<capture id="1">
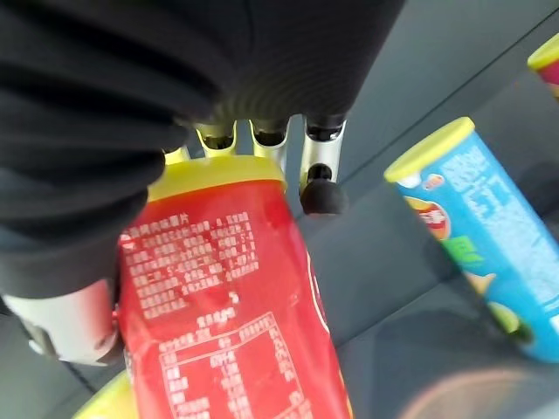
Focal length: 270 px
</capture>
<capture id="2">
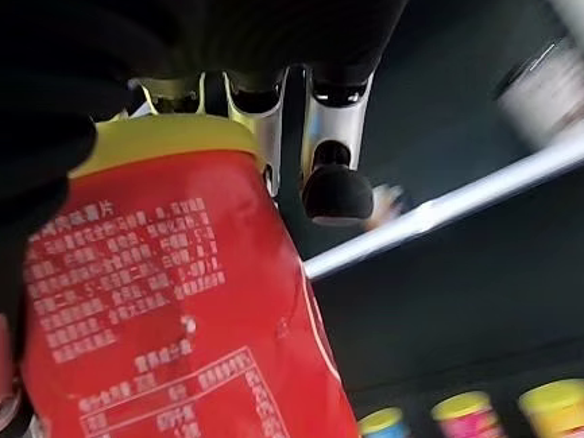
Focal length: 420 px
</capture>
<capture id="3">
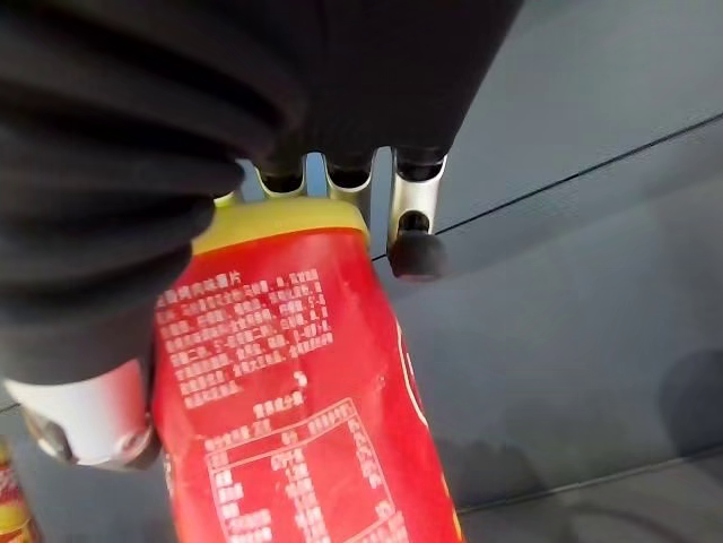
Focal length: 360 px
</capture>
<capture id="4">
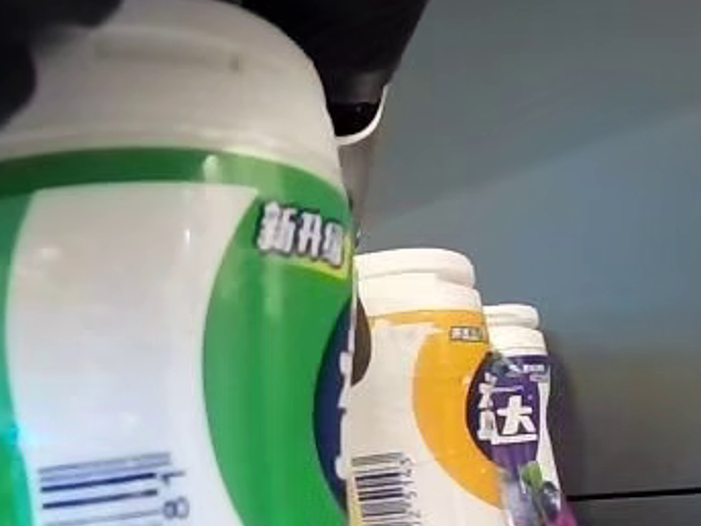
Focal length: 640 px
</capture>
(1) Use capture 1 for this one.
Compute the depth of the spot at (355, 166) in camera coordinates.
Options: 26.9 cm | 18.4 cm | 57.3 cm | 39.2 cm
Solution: 39.2 cm
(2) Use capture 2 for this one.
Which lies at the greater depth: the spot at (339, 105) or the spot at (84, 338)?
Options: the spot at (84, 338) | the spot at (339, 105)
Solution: the spot at (339, 105)
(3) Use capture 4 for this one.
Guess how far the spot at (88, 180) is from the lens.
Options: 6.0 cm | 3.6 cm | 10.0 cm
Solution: 6.0 cm
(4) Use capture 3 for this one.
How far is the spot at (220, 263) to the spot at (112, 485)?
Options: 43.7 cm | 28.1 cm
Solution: 43.7 cm
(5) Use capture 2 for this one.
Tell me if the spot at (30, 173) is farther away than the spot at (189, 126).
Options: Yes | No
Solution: No
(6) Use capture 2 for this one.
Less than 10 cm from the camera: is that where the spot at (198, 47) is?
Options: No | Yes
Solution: Yes
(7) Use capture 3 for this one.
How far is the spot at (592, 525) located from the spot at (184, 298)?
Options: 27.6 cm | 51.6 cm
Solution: 27.6 cm
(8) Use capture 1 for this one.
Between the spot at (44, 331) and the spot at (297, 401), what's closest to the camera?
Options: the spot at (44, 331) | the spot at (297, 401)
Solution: the spot at (44, 331)
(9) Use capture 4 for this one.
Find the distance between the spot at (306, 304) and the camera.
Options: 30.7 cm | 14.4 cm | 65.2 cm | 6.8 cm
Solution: 6.8 cm
